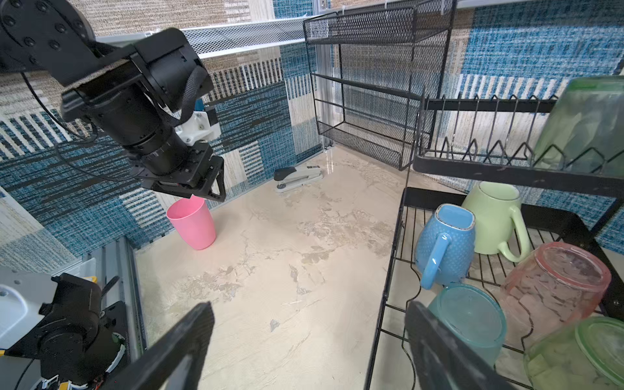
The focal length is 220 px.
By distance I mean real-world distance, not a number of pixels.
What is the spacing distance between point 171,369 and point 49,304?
1.123ft

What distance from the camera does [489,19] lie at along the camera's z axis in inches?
16.49

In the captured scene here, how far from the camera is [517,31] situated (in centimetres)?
39.9

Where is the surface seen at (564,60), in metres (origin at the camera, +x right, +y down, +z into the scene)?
(0.437, -0.211, 0.374)

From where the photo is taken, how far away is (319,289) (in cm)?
41.0

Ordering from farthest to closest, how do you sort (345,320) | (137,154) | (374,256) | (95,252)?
(95,252)
(374,256)
(345,320)
(137,154)

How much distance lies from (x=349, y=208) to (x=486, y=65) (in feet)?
1.318

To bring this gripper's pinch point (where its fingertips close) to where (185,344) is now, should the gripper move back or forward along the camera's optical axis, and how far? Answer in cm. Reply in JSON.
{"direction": "back", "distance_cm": 1.9}

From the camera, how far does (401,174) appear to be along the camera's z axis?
2.183 ft

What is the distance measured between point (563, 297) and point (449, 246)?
12.4 centimetres

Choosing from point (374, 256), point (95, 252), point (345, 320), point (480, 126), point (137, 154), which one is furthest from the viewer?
point (95, 252)

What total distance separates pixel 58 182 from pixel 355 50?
795 millimetres

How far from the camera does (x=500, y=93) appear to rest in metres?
0.456

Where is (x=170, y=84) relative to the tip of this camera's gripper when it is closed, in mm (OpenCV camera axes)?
(-153, -162, 147)

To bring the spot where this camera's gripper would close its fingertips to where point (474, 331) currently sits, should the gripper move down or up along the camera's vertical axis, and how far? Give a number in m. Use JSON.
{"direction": "down", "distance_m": 0.075}

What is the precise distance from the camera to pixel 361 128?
0.732m

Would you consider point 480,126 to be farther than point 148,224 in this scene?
No

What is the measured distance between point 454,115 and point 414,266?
1.205 feet

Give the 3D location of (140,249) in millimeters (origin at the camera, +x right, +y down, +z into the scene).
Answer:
(-422, 132, 551)

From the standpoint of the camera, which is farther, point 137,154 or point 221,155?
point 221,155

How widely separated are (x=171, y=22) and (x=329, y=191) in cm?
53.0

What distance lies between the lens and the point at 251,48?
0.556m

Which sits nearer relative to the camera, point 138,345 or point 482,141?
point 138,345

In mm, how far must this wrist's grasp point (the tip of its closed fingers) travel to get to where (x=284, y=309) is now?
329

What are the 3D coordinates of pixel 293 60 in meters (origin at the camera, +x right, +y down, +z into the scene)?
(-0.046, -0.396, 0.704)

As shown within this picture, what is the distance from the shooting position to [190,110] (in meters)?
0.261

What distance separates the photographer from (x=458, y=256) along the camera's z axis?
1.071ft
